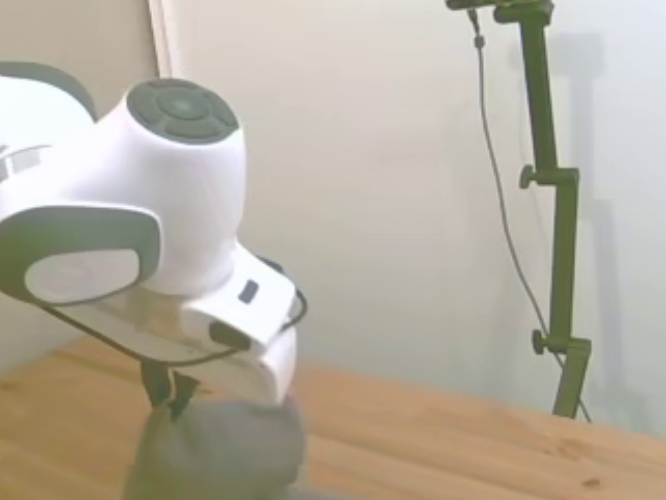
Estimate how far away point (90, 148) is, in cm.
49.0
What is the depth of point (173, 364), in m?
0.661
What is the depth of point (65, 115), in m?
0.542
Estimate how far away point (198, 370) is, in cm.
65.2
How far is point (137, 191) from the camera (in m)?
0.493
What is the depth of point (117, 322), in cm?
65.4
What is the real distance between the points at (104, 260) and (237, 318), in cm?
12.2
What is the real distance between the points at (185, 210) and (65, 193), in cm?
7.5
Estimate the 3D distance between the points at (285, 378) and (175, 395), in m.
0.123
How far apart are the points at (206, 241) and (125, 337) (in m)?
0.166
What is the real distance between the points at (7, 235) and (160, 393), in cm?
27.8
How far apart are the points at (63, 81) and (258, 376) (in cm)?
26.3
